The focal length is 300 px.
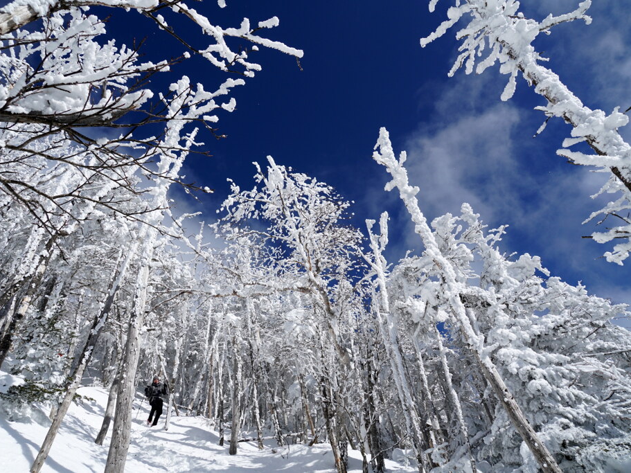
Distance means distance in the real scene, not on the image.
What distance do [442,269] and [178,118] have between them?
6.29m

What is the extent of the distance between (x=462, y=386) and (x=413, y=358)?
3.19 metres

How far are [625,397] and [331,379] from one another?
20.1 ft

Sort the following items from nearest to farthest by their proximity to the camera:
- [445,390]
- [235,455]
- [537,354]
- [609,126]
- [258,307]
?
[609,126] → [537,354] → [235,455] → [258,307] → [445,390]

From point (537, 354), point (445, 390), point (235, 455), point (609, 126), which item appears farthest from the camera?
point (445, 390)

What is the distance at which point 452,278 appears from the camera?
265 inches

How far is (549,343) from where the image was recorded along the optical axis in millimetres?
8722

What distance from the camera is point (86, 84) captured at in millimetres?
1803

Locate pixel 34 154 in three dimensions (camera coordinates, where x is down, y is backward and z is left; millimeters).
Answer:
(-451, -1628, 1556)

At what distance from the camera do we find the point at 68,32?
1.68 metres

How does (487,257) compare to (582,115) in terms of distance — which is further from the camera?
(487,257)

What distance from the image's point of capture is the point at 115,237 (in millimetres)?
12702

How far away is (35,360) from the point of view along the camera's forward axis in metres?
8.71

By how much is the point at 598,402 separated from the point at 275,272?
8397mm

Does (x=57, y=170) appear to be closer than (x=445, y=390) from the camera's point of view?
Yes

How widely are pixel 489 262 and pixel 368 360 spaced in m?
6.19

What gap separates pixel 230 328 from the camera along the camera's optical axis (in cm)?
1449

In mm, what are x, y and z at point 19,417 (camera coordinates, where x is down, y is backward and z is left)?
(4654, -7507, 7586)

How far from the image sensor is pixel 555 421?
6.92m

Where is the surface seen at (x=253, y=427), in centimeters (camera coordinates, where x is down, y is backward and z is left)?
(1562, -2466, 513)

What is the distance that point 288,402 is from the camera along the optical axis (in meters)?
22.8

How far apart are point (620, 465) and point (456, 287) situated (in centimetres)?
425

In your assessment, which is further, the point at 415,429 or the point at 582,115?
the point at 415,429
